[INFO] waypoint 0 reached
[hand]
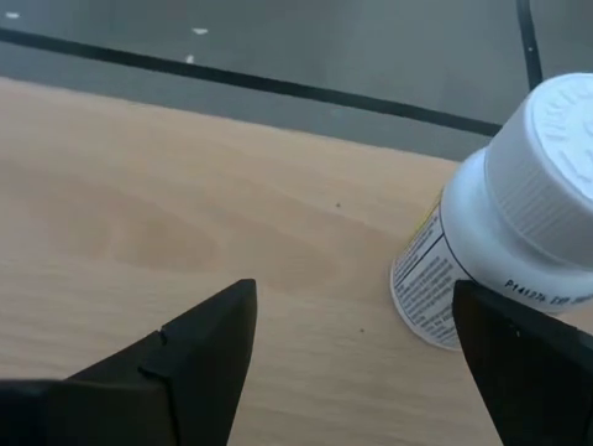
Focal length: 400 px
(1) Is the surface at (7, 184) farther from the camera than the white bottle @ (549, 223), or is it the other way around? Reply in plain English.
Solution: Of the pair the surface at (7, 184) and the white bottle @ (549, 223), the one farther out is the surface at (7, 184).
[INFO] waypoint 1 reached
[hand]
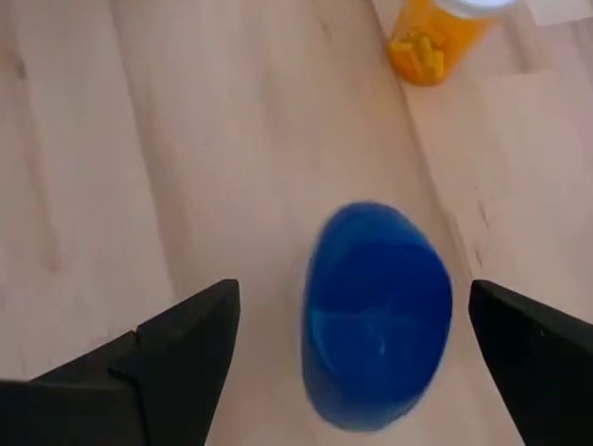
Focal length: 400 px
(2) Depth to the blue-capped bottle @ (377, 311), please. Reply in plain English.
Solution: The estimated depth of the blue-capped bottle @ (377, 311) from the camera is 10.3 cm.
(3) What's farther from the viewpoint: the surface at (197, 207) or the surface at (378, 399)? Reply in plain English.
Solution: Comparing how far the surface at (197, 207) and the surface at (378, 399) are from the camera, the farther is the surface at (197, 207).
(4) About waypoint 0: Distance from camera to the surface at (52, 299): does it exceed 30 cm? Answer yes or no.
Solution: No.
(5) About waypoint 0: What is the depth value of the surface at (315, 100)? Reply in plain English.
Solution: From the look of it, the surface at (315, 100) is 150.4 cm from the camera.
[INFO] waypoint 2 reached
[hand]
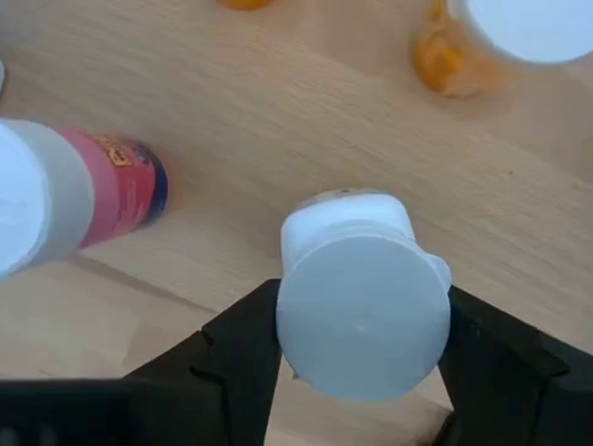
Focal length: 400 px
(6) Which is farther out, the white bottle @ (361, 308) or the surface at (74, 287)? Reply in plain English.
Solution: Comparing how far the white bottle @ (361, 308) and the surface at (74, 287) are from the camera, the farther is the surface at (74, 287).
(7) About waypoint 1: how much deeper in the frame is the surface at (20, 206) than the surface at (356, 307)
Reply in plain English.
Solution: The distance from the camera to the surface at (20, 206) exceeds that to the surface at (356, 307) by 9.1 cm.
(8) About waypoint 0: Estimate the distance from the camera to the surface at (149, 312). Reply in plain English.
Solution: Looking through the camera, the surface at (149, 312) is about 16.0 cm away.
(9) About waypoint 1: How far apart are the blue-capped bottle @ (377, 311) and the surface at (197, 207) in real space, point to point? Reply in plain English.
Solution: The surface at (197, 207) lies at a distance from the blue-capped bottle @ (377, 311) of about 12.1 cm.
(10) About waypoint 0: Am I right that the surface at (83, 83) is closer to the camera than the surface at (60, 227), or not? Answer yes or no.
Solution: No.
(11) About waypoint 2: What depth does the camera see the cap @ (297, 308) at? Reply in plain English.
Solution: The scene depth at the cap @ (297, 308) is 8.7 cm.
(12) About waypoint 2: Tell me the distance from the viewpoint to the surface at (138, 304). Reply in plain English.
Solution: The depth of the surface at (138, 304) is 33.5 cm.
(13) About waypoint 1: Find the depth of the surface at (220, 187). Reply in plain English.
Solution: From the lens, the surface at (220, 187) is about 20.0 cm away.
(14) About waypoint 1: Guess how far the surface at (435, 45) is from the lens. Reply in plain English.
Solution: The estimated depth of the surface at (435, 45) from the camera is 18.8 cm.
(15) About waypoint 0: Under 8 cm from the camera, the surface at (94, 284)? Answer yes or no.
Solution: No.
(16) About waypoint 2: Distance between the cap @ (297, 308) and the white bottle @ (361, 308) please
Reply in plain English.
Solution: From the cap @ (297, 308) to the white bottle @ (361, 308) it is 1.4 cm.
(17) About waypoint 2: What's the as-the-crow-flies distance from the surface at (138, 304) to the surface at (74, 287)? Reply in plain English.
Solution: The segment joining the surface at (138, 304) and the surface at (74, 287) has a length of 5.3 cm.
